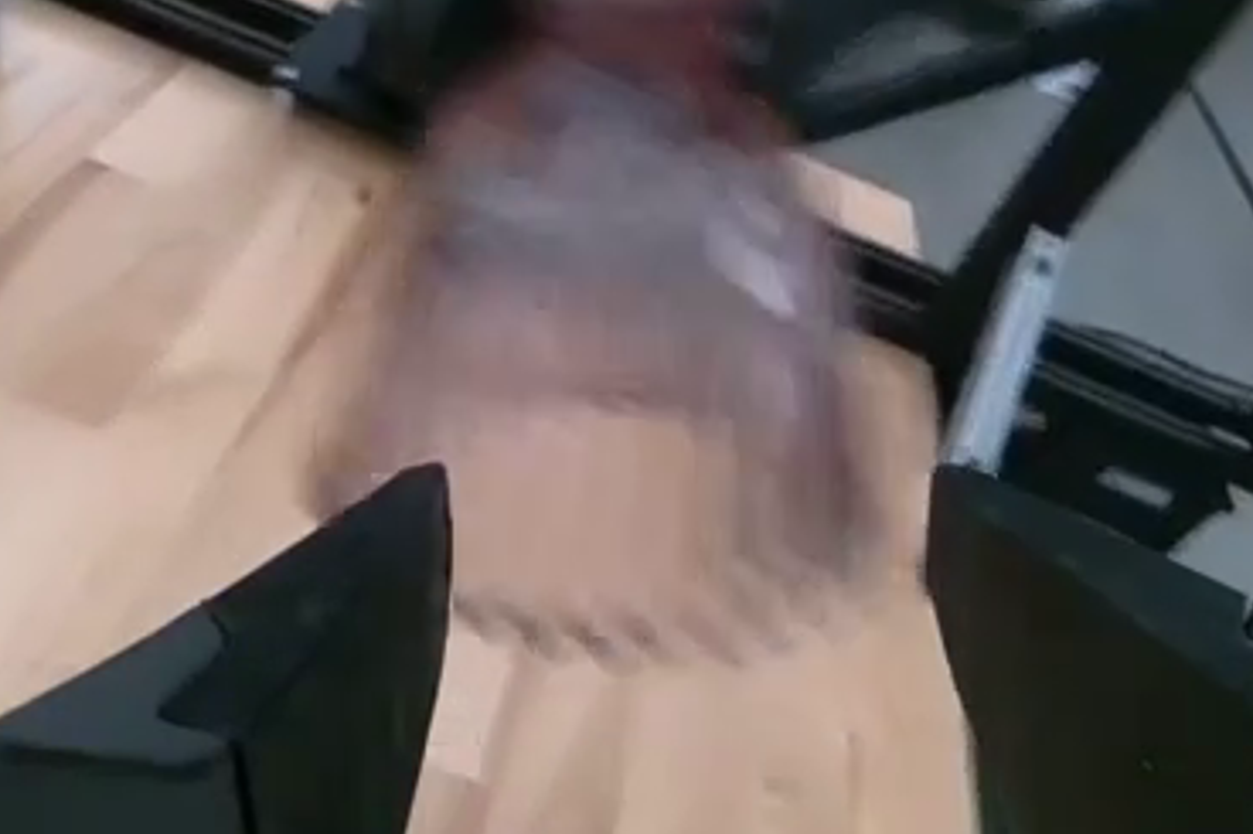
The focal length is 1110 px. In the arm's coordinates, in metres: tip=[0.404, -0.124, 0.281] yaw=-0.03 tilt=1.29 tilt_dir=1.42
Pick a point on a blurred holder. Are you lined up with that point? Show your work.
Blurred holder: pixel (641, 359)
Where the gripper would land if lowered straight down: (699, 525)
Gap right in the picture ≈ -0.009 m
Gap up in the picture ≈ 0.014 m
Picture right, in the arm's axes = (cos(yaw), sin(yaw)) = (cos(-0.03), sin(-0.03)) = (1.000, -0.030)
Picture up, in the arm's axes = (-sin(yaw), cos(yaw)) = (0.030, 1.000)
Move = gap right × picture right + gap up × picture up = -0.009 × (1.000, -0.030) + 0.014 × (0.030, 1.000) = (-0.009, 0.014) m
Goal = tip + move = (0.404, -0.124) + (-0.009, 0.014) = (0.395, -0.110) m
Length of the move = √((-0.009)² + 0.014²) = 0.017 m
Lined up (within 0.02 m)? 0.017 < 0.02, so yes
